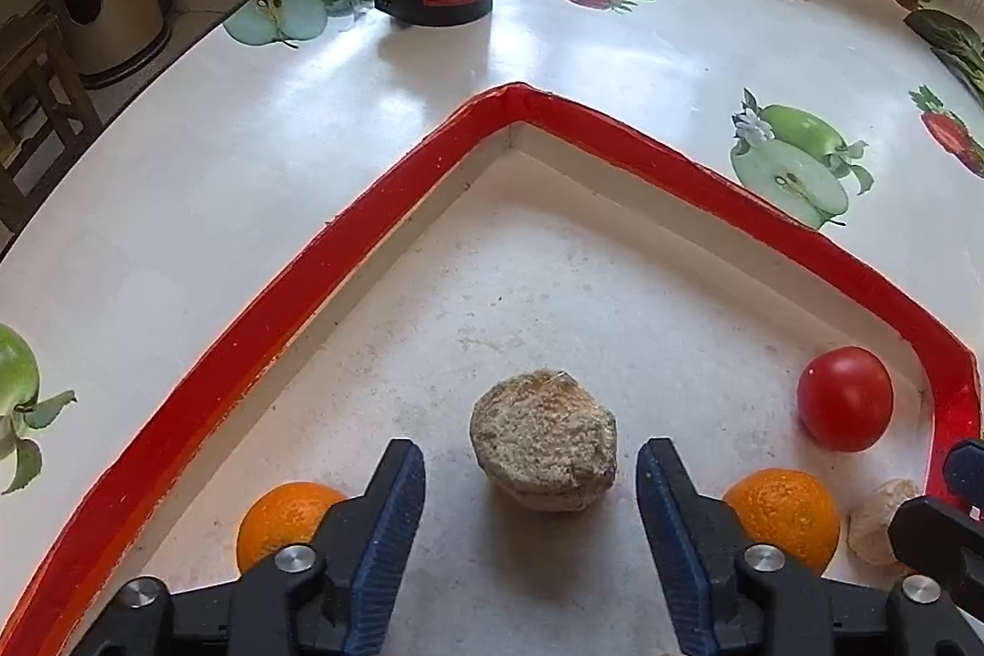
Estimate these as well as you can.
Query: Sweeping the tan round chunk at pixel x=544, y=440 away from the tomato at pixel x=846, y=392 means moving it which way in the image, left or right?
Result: Left
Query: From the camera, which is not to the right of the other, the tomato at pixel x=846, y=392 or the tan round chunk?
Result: The tan round chunk
